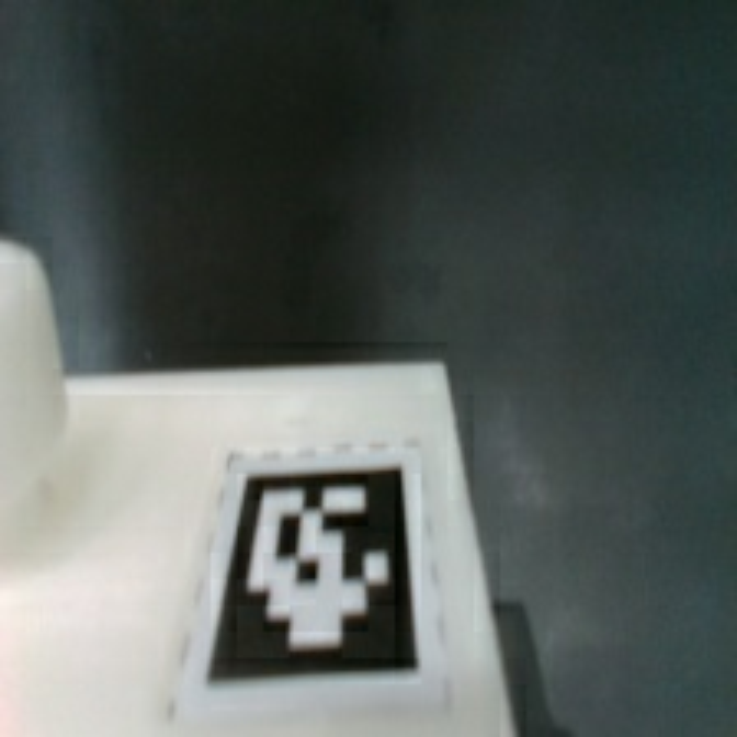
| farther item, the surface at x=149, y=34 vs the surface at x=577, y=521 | The surface at x=577, y=521. |
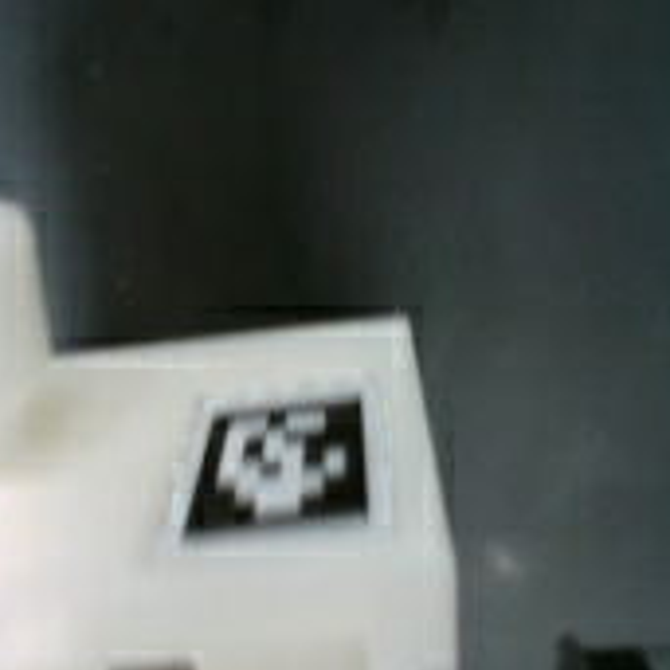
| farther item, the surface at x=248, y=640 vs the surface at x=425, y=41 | The surface at x=425, y=41. |
